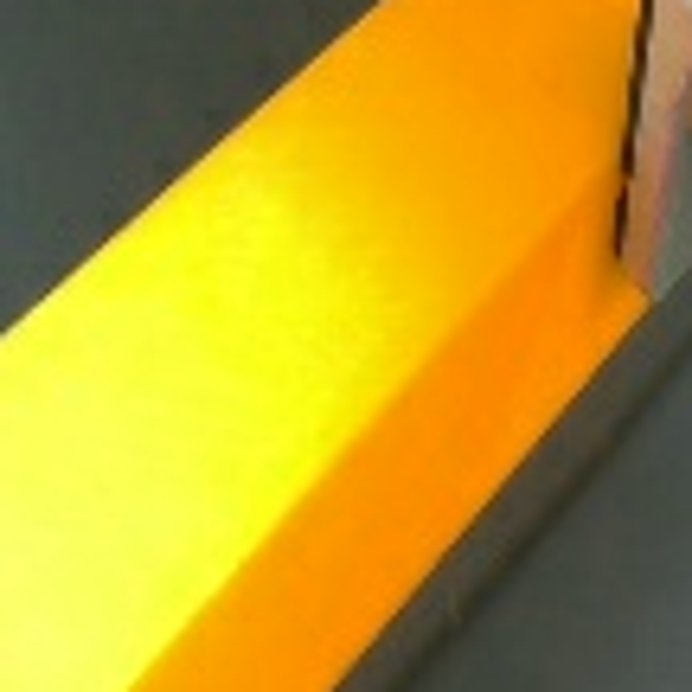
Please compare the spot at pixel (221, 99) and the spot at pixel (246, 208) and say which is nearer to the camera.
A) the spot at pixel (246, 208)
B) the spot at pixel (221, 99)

A

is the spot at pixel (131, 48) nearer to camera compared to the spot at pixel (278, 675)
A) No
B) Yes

A

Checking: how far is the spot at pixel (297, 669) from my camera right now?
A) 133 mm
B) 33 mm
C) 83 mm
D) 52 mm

A

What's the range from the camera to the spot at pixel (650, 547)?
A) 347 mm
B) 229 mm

A

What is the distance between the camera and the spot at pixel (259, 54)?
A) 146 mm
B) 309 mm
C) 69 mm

B

